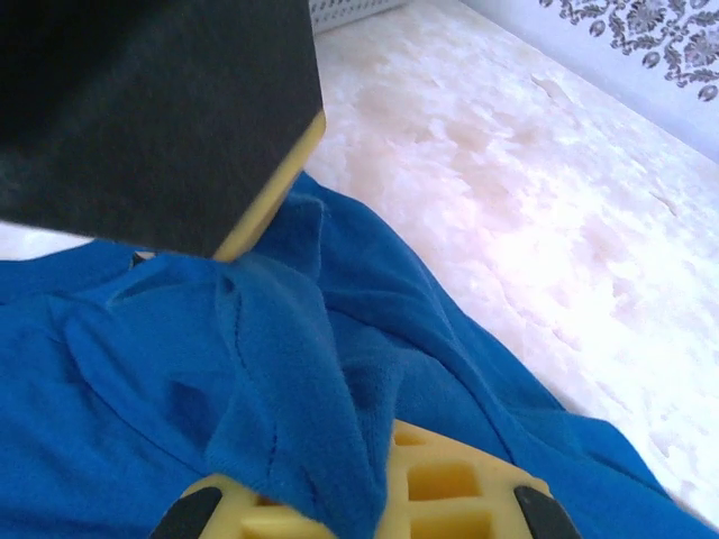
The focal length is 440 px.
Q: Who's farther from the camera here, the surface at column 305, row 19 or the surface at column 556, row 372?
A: The surface at column 556, row 372
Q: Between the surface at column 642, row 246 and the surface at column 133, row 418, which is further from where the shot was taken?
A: The surface at column 642, row 246
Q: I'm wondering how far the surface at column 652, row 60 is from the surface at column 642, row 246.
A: About 9 inches
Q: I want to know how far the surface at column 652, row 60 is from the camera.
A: About 17 inches
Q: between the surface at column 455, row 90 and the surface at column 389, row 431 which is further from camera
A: The surface at column 455, row 90
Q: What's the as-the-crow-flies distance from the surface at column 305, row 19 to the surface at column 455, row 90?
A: About 14 inches
